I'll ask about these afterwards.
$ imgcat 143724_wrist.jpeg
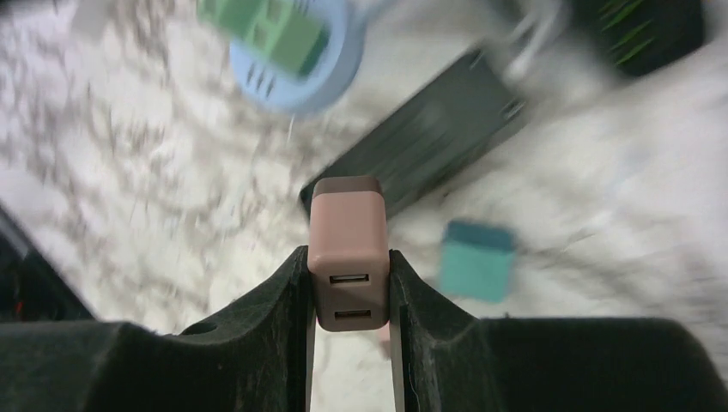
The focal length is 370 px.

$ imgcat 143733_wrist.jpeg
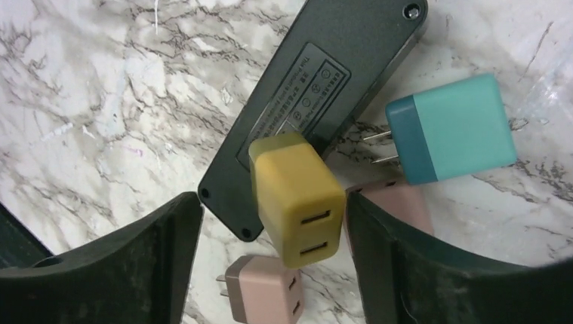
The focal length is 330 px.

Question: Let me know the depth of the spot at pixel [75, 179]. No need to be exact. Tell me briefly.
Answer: About 318 mm.

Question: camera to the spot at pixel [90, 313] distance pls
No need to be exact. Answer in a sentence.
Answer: It's about 65 mm away.

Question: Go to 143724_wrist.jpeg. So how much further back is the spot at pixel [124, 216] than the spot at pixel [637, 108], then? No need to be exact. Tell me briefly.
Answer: by 190 mm

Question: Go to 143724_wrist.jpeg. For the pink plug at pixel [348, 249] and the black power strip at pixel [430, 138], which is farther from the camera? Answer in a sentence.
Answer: The black power strip is farther.

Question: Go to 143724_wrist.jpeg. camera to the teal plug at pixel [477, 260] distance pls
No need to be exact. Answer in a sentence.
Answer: It's about 226 mm away.

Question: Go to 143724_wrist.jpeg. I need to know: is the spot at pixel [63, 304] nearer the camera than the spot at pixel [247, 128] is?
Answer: No.

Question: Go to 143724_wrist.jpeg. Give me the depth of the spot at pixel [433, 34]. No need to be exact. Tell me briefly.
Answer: Roughly 265 mm.

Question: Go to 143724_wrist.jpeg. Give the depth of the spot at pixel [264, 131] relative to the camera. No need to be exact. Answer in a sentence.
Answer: The camera is 326 mm from the spot at pixel [264, 131].

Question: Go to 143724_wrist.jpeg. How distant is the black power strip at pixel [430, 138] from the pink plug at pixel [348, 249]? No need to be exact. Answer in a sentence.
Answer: My estimate is 129 mm.

